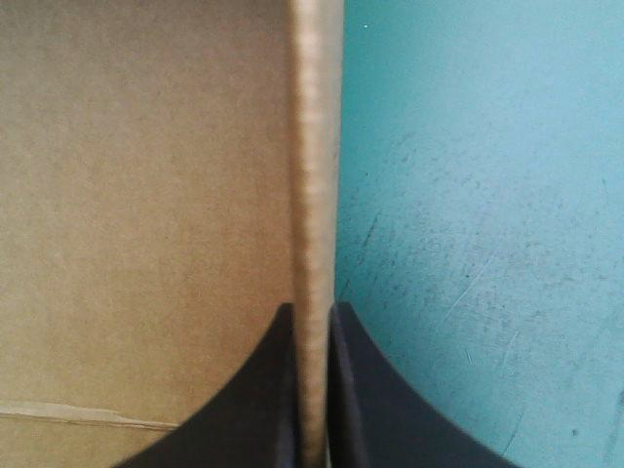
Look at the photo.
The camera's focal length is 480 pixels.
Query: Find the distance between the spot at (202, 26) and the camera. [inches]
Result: 6.4 inches
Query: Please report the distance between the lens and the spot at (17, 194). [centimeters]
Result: 18.2 centimeters
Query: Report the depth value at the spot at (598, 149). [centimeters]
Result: 35.5 centimeters
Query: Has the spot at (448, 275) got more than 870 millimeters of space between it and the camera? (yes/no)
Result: no
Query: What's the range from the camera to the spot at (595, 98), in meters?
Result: 0.365 meters
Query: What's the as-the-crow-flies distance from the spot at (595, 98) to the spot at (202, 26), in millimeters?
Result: 323 millimeters
